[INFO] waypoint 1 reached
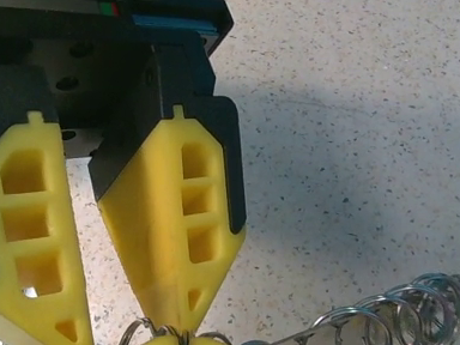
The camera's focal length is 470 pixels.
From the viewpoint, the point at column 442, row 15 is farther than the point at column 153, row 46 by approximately 284 millimeters.
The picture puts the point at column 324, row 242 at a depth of 293 millimeters.
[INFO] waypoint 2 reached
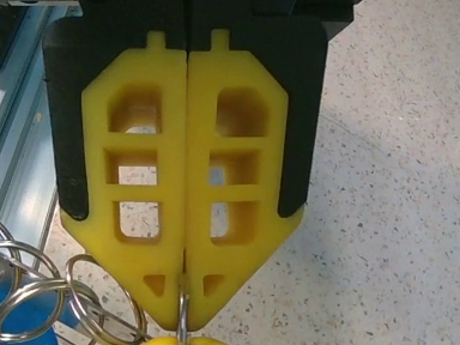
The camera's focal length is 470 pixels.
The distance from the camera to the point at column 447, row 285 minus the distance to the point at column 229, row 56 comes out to 229 millimeters.
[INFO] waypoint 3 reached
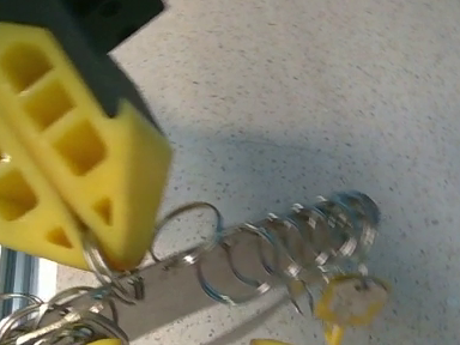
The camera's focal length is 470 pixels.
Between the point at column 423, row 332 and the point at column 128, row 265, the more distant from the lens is the point at column 423, row 332.
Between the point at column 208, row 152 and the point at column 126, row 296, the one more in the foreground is the point at column 126, row 296.
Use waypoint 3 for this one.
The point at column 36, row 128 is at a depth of 103 millimeters.
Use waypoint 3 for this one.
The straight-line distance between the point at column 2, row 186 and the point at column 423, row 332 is 307 millimeters.
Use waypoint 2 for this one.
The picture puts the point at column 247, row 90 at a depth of 92 millimeters.
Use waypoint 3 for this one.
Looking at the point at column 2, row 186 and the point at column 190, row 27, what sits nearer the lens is the point at column 2, row 186.
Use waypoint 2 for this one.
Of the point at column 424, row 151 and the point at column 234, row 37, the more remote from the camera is the point at column 424, row 151.
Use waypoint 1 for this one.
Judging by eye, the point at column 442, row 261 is 283 millimeters from the camera.
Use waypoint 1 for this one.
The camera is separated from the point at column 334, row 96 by 365 millimeters.
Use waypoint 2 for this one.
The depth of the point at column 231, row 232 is 105 millimeters.
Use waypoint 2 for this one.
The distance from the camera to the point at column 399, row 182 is 358 millimeters.
